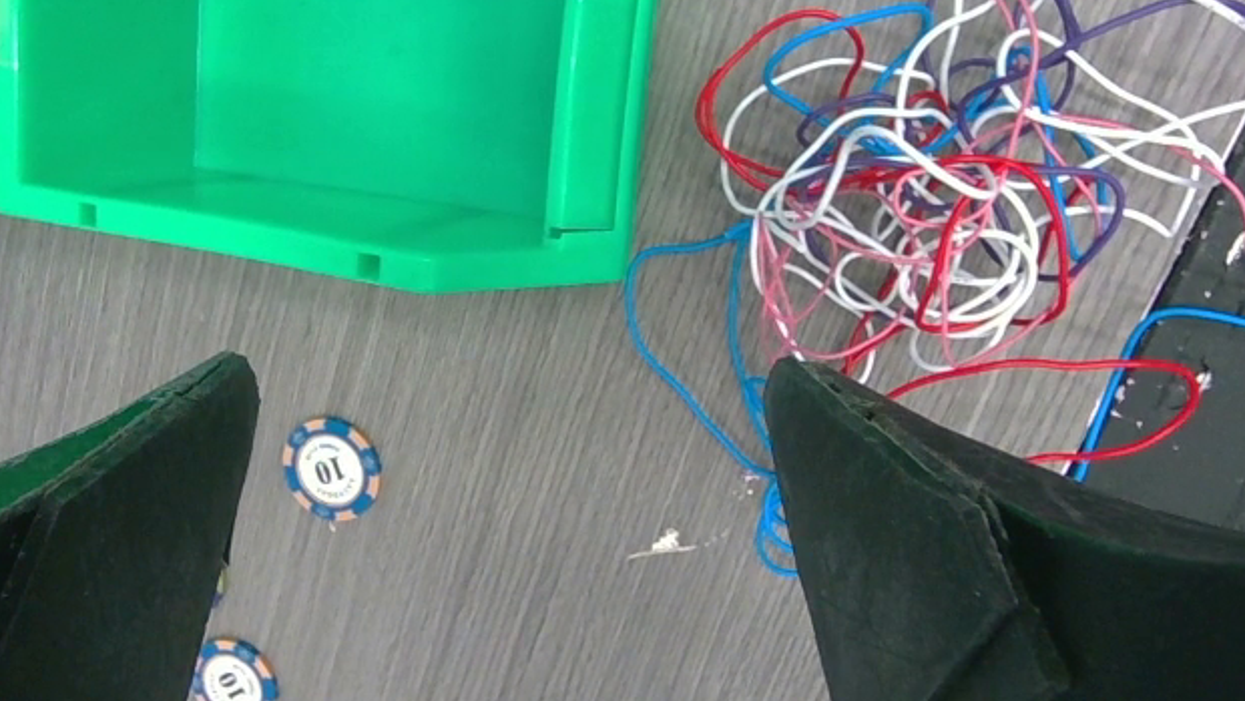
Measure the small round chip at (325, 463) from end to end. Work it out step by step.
True size ≈ 4.0 cm
Opposite edges: (293, 431), (368, 506)
Size in the image = √((368 - 293)² + (506 - 431)²) = 106 px
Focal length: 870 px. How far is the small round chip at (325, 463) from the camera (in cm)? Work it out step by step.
Distance from the camera = focal length × true size / size in the image = 870 × 4.0 / 106 = 32.8 cm
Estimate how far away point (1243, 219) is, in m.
0.233
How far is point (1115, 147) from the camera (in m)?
0.218
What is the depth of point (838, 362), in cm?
26.9
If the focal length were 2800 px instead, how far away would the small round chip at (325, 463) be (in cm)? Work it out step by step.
Distance from the camera = focal length × true size / size in the image = 2800 × 4.0 / 106 = 105.7 cm
